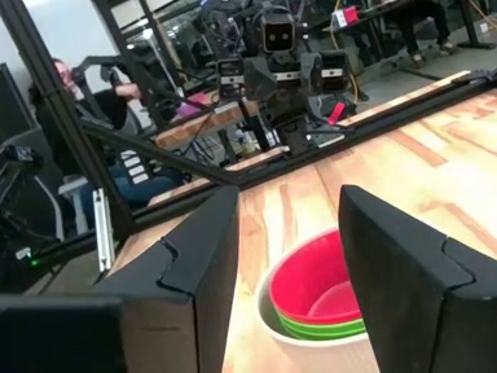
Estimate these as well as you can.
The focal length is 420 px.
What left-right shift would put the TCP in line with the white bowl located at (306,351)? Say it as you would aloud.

two centimetres to the right

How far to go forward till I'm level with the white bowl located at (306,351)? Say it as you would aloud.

ten centimetres

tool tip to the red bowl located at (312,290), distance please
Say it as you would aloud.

twenty-five centimetres

